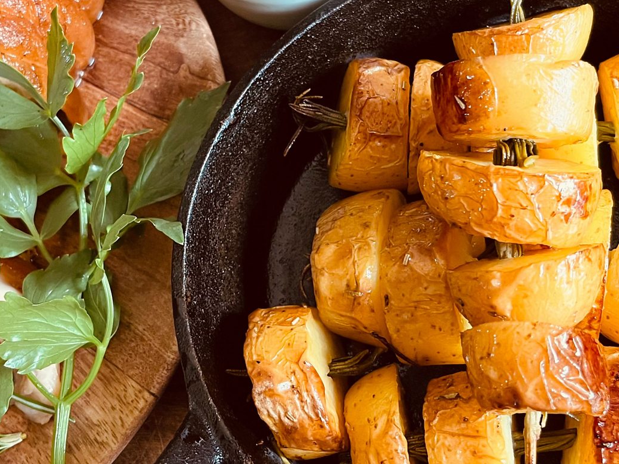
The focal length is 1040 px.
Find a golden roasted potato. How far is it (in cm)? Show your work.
Pixel: (511, 196)
Endpoints: (419, 182), (596, 210)
Apparent size = √((596 - 419)² + (210 - 182)²) = 179 px
Physical size ≈ 4.4 cm
Depth = focal length × physical size / apparent size = 1040 × 4.4 / 179 = 25.6 cm
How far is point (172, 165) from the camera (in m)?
0.323
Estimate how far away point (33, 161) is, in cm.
32.1
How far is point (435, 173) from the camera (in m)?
0.268
